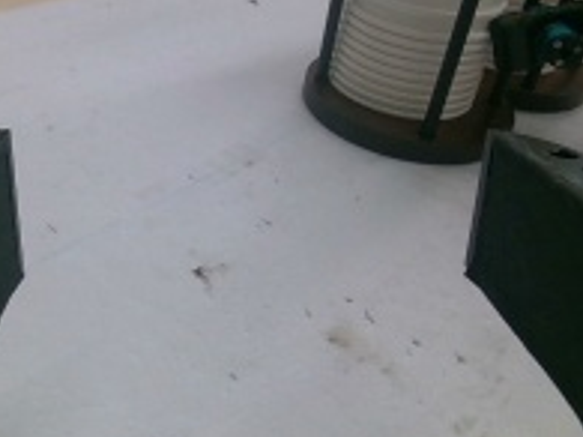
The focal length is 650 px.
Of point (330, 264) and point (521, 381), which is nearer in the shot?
point (521, 381)

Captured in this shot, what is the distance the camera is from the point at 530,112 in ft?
1.253

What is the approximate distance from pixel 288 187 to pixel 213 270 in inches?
2.56

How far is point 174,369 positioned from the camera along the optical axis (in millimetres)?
194

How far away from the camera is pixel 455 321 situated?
9.27 inches

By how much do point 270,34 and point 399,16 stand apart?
134mm

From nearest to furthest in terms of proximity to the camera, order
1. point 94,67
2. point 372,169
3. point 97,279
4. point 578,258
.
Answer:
point 578,258 < point 97,279 < point 372,169 < point 94,67

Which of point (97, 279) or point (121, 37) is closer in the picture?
point (97, 279)

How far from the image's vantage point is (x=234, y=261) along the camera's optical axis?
0.237m

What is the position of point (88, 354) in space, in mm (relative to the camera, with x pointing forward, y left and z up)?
(191, 61, -41)

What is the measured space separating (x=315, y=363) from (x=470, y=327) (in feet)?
0.197

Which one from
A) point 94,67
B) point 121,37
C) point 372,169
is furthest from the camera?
point 121,37

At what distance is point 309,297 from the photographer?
230 mm

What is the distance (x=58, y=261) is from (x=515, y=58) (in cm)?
22.1

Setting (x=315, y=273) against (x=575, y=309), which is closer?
(x=575, y=309)

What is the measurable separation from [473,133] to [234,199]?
12.9cm

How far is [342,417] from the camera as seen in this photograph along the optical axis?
0.637 ft

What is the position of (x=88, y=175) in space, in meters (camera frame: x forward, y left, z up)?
(0.260, 0.084, 0.018)

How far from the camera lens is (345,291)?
0.776ft

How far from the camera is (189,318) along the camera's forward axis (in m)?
0.211

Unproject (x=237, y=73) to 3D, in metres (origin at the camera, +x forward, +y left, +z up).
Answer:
(0.358, 0.031, 0.081)

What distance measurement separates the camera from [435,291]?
246mm

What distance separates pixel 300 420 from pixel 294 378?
14 millimetres
